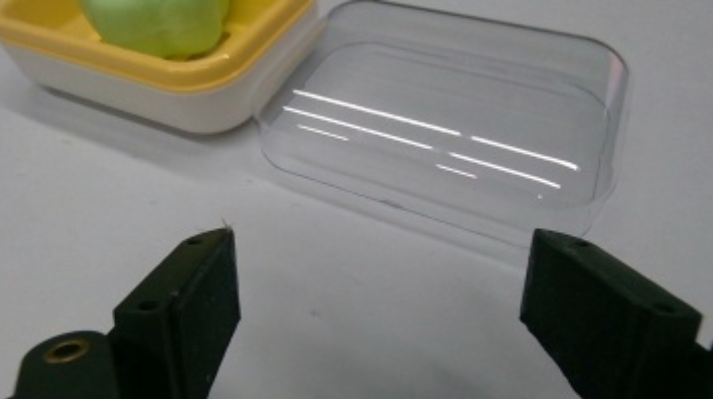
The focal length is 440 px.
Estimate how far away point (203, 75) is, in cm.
15.6
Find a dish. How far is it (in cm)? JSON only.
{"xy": [147, 85], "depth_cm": 16.3}
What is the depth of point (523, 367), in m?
0.123
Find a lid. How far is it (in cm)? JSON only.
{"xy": [450, 121], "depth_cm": 18.2}
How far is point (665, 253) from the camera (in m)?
0.141
